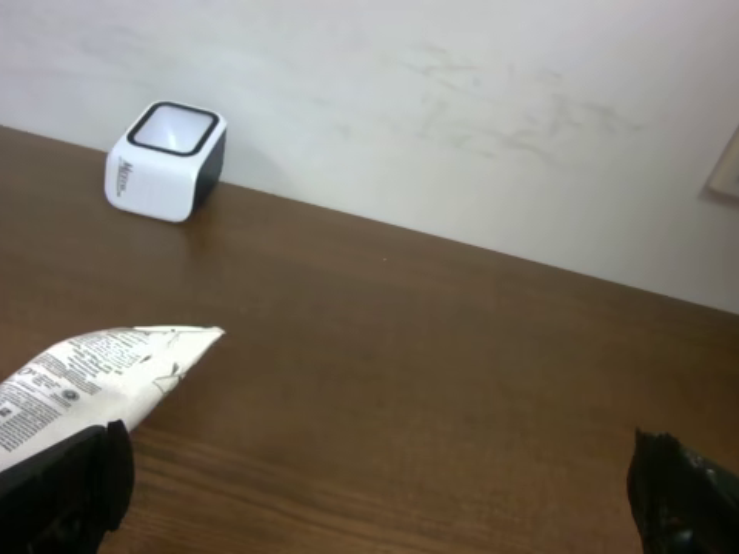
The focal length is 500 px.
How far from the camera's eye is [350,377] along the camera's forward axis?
371mm

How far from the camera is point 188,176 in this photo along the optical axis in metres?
0.489

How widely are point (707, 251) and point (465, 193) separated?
30.9 centimetres

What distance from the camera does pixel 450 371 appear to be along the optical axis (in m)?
0.407

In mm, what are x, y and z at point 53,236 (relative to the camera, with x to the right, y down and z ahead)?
(-282, -36, 441)

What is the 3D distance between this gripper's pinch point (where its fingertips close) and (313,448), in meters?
0.226

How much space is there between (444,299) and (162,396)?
11.70 inches

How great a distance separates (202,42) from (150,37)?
6.2 centimetres

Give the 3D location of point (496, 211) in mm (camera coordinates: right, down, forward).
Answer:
(157, -81, 617)

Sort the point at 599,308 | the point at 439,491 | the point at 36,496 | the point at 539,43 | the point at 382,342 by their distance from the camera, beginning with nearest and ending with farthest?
the point at 36,496 → the point at 439,491 → the point at 382,342 → the point at 539,43 → the point at 599,308

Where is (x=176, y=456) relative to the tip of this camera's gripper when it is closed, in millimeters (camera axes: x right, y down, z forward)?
(-108, 67, 186)

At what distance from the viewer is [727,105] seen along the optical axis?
0.532 m

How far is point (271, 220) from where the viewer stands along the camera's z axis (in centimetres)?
56.9

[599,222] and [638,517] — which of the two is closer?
[638,517]

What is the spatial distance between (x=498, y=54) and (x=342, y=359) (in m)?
0.371

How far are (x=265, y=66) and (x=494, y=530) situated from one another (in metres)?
0.510

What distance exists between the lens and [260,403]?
32.8cm

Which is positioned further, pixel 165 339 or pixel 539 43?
pixel 539 43

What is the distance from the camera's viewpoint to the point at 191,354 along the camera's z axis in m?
0.309

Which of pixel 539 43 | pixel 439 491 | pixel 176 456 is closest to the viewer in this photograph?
pixel 176 456

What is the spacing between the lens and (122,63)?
22.72 inches

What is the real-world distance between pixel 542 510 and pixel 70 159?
610mm

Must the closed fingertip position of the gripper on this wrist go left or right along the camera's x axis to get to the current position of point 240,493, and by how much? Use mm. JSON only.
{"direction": "left", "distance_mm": 69}

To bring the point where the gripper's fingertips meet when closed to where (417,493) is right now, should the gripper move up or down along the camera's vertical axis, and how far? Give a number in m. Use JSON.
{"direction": "down", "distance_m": 0.094}

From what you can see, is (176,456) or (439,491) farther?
(439,491)

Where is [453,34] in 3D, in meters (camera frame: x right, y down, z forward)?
(0.089, -0.258, 0.527)

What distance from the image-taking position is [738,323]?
0.627 m
